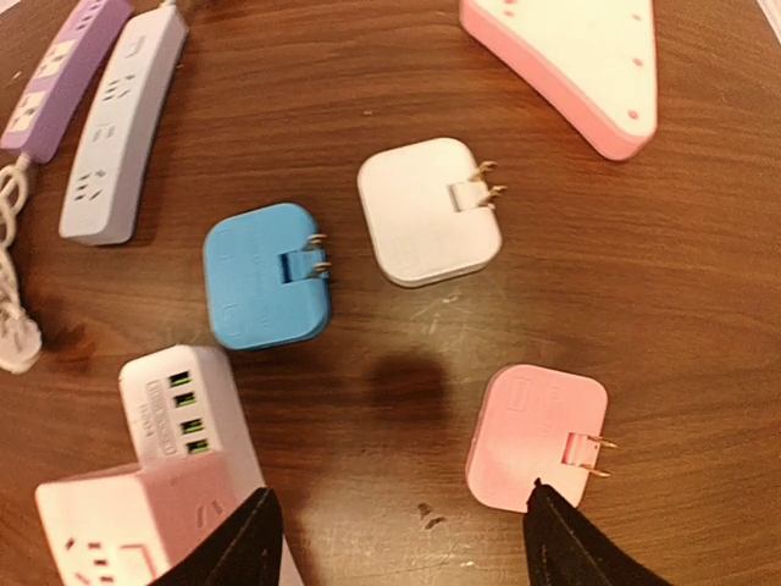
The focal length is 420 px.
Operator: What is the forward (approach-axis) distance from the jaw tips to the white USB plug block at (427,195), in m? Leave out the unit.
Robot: 0.124
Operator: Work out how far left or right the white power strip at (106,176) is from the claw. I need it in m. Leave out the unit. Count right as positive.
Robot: -0.167
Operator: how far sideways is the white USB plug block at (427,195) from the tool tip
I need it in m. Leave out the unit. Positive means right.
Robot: +0.012
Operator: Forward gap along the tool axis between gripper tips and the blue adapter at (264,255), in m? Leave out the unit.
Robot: 0.114
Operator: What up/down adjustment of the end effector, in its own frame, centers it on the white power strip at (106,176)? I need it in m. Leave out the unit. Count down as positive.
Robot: -0.070
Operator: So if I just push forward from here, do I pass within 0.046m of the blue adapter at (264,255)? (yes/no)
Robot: no
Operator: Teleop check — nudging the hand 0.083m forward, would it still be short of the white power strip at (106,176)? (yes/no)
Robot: yes
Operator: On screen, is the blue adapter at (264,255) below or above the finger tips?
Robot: above
